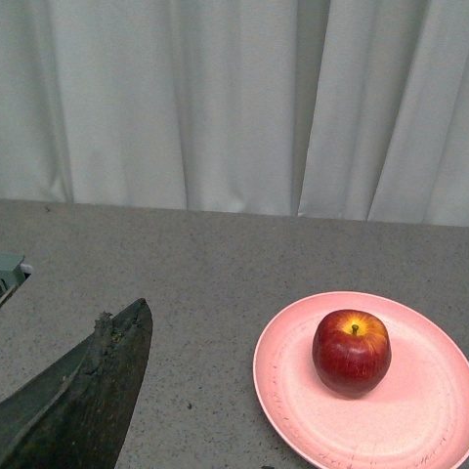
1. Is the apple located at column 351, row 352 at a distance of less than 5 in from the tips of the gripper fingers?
no
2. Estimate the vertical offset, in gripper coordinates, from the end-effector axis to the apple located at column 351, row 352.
It's 19.9 cm down.
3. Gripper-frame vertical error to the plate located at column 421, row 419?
It's 27.1 cm down in the gripper's frame.
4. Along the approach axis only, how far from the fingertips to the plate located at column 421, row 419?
15.9 cm along the approach axis.
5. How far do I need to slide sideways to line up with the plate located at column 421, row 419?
13.3 cm to the right or so.
